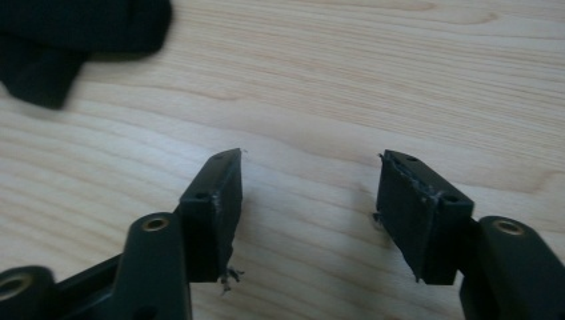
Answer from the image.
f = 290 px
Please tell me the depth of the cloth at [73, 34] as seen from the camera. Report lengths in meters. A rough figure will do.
0.13 meters.
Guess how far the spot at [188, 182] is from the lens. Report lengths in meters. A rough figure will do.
0.11 meters.
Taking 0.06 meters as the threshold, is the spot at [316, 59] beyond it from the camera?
Yes.
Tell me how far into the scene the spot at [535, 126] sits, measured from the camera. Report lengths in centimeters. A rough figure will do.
13 centimeters.
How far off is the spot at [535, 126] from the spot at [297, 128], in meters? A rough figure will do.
0.11 meters.
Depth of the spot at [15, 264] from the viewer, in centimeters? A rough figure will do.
10 centimeters.
